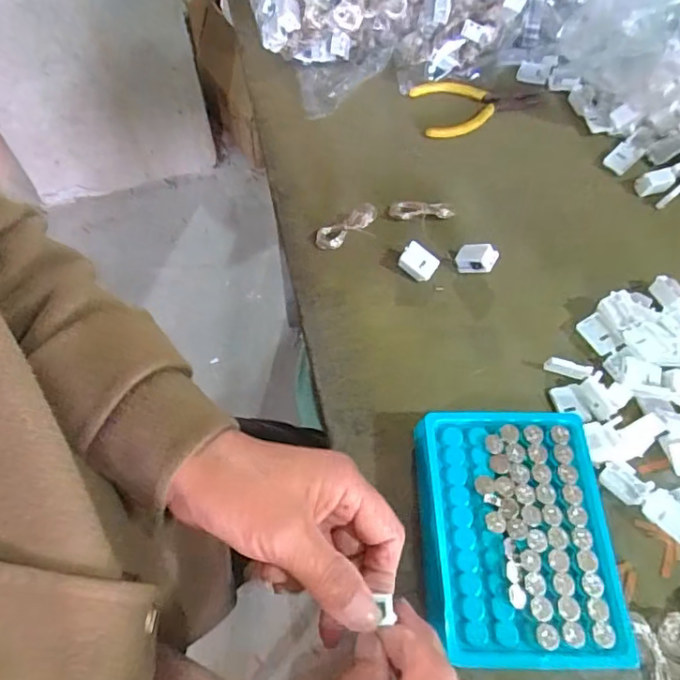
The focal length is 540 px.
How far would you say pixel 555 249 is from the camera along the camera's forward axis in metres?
0.440

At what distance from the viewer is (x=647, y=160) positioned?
1.538 ft

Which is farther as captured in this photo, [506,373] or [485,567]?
[506,373]

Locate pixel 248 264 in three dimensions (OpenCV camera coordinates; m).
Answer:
(-0.216, -0.174, 1.230)

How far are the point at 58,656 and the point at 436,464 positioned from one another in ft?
0.694

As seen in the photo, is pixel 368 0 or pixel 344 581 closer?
pixel 344 581

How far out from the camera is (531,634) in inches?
11.36

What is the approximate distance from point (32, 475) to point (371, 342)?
23.9 cm

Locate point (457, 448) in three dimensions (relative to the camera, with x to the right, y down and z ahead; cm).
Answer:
(6.8, 6.4, 33.1)

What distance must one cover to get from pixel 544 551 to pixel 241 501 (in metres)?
0.167

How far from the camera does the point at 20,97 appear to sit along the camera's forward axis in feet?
3.305

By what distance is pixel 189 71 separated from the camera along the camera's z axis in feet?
3.607

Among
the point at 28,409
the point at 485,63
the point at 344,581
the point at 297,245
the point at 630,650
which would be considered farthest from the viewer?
the point at 485,63

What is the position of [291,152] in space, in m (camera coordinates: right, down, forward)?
(-0.045, -0.166, 0.473)

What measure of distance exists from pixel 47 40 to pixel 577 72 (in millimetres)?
915

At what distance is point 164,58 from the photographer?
3.448 ft

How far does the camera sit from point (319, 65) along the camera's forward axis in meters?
0.491

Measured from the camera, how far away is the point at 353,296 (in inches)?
15.98

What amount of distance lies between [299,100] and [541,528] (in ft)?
1.294

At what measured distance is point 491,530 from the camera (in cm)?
30.9

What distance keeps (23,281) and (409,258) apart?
0.834 ft

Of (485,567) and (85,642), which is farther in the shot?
(485,567)

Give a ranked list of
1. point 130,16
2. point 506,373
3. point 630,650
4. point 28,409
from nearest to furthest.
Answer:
point 28,409 < point 630,650 < point 506,373 < point 130,16
